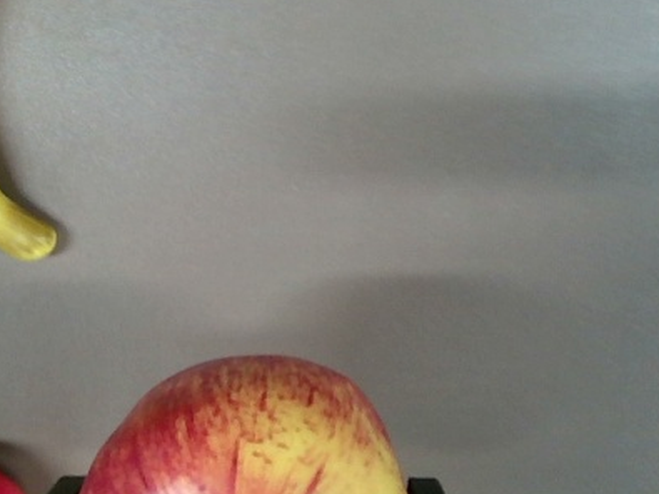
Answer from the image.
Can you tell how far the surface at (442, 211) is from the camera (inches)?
9.8

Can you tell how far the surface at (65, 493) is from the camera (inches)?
5.4

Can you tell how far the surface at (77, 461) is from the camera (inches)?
10.7

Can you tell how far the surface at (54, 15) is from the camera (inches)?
9.1

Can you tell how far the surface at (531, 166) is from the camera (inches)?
9.7

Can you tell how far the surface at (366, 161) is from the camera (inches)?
9.7

